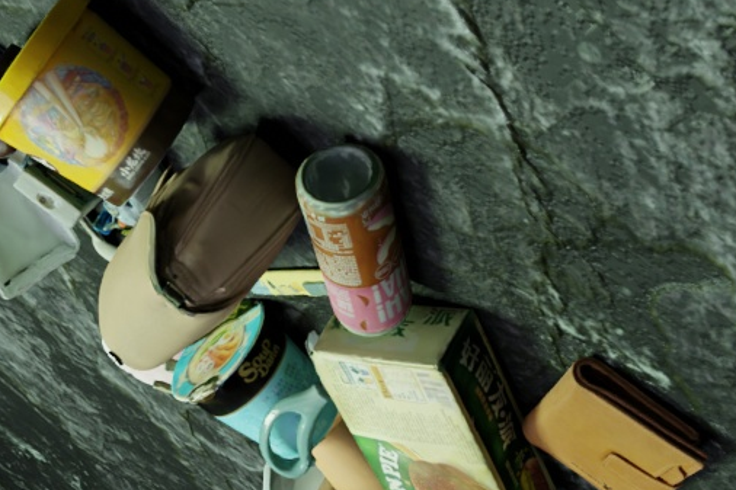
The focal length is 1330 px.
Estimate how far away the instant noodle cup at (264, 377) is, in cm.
116.2
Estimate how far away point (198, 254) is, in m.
0.891
